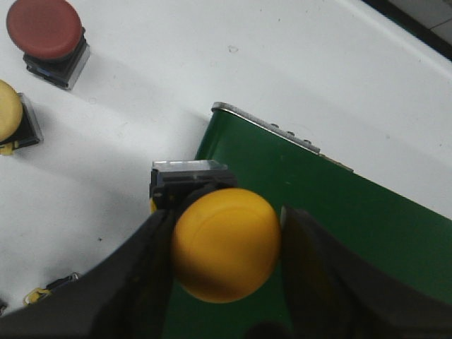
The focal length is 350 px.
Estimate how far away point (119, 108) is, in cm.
27.7
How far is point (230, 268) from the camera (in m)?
0.11
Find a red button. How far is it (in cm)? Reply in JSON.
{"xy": [44, 27], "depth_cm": 19.6}
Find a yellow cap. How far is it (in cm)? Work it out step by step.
Position in the image: (227, 244)
Edge pixels: (226, 188), (226, 301)
Apparent size = 301 − 188 = 113 px
Actual size ≈ 3.6 cm
Depth = focal length × actual size / apparent size = 350 × 3.6 / 113 = 11.2 cm
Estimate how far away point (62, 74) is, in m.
0.23
